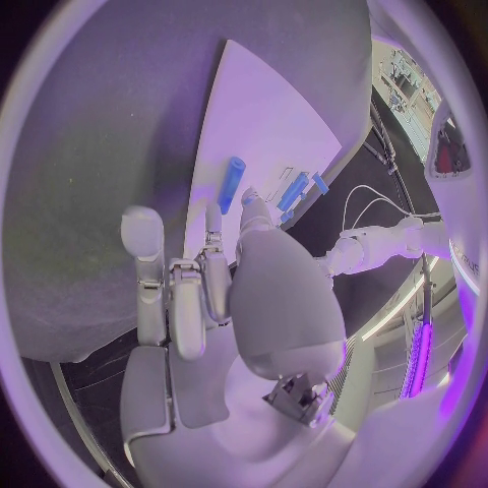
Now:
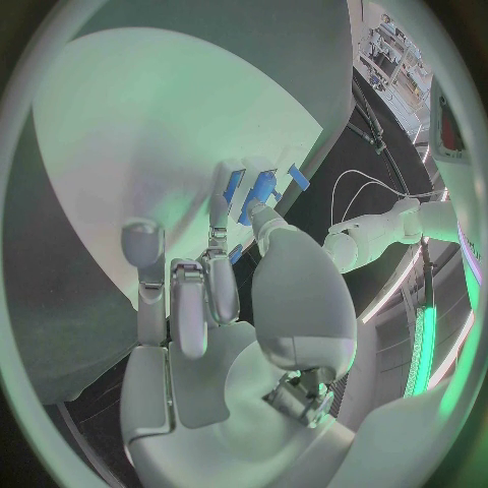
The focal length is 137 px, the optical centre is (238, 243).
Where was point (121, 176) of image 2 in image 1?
[239, 145]
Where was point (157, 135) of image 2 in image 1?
[262, 131]
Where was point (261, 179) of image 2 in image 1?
[300, 175]
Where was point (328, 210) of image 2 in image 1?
[341, 218]
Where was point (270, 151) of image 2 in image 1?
[305, 158]
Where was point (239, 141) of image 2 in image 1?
[292, 147]
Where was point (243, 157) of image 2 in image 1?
[291, 157]
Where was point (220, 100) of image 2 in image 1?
[292, 121]
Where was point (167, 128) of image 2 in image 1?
[267, 129]
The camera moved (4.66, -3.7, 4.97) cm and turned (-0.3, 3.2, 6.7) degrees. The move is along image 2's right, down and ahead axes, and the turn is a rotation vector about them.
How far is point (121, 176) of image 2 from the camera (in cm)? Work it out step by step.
Same point in image 1: (239, 145)
Lens distortion: too large to triangulate
Estimated depth ≈ 5.2 cm
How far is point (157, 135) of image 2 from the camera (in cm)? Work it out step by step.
Same point in image 1: (262, 131)
Lens distortion: too large to triangulate
Estimated depth ≈ 5.4 cm
